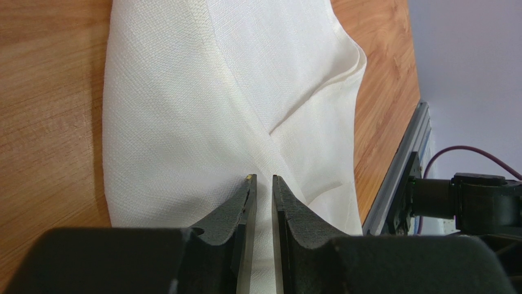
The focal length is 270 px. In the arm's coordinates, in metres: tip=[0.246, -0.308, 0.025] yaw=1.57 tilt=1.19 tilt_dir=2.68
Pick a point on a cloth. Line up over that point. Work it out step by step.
Cloth: pixel (264, 177)
Where the gripper would land: (243, 182)
Gap right in the picture ≈ 0.017 m
Gap up in the picture ≈ 0.004 m
Picture right, in the arm's axes = (cos(yaw), sin(yaw)) = (cos(1.57), sin(1.57)) = (0.001, 1.000)
Picture up, in the arm's axes = (-sin(yaw), cos(yaw)) = (-1.000, 0.001)
Move = gap right * picture right + gap up * picture up = 0.017 * (0.001, 1.000) + 0.004 * (-1.000, 0.001) = (-0.004, 0.017) m
Goal = tip + move = (0.246, -0.308) + (-0.004, 0.017) = (0.242, -0.291) m
Length of the move = sqrt((-0.004)^2 + 0.017^2) = 0.017 m
Lined up to begin with (within 0.02 m)? 0.017 < 0.02, so yes
